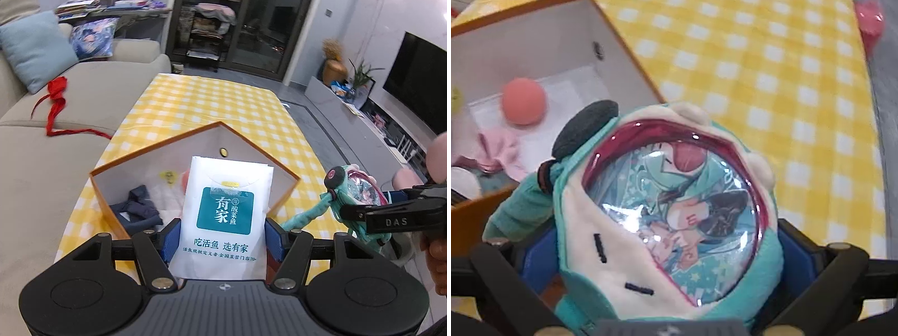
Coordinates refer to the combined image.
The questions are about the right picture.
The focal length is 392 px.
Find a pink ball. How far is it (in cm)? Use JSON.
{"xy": [524, 101], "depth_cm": 39.6}
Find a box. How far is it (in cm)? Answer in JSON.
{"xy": [620, 49], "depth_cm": 35.8}
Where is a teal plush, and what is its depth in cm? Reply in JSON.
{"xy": [671, 224], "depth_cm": 13.0}
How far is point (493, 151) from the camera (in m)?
0.348
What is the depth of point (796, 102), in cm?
47.4
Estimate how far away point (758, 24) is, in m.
0.568
